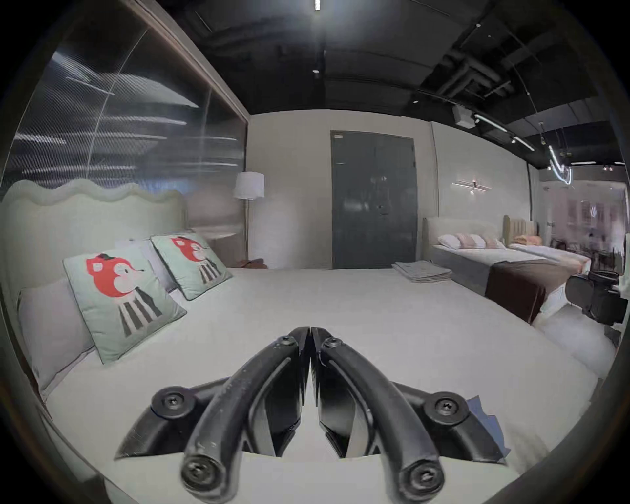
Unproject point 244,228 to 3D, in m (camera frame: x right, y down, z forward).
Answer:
(-1.111, -0.357, 2.751)

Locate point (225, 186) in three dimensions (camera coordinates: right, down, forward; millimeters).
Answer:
(-1163, -840, 2126)

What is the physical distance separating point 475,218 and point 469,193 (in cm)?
50.0

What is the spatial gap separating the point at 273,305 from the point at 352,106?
3.183 metres

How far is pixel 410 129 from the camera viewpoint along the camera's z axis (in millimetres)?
2525

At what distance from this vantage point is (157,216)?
966mm

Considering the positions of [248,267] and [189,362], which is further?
[248,267]

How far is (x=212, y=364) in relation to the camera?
38.0cm

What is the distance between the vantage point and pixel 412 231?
2822mm

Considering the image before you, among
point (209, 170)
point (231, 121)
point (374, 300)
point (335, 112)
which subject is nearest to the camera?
point (374, 300)

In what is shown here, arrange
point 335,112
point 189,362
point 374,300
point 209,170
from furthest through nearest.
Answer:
point 335,112 → point 209,170 → point 374,300 → point 189,362

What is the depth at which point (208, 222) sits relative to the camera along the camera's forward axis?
1.789 metres

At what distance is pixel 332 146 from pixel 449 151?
7.279ft

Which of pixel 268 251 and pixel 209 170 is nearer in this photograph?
pixel 209 170

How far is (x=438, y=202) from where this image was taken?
2713 mm

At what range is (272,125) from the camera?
101.55 inches

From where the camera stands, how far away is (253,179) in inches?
78.39

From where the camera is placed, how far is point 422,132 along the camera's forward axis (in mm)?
2521

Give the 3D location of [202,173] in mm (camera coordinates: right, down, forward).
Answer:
(-1182, -816, 1616)

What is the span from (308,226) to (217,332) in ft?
7.908

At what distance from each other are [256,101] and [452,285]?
3.765 metres

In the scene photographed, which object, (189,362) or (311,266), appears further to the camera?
(311,266)

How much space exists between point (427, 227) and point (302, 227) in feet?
6.590
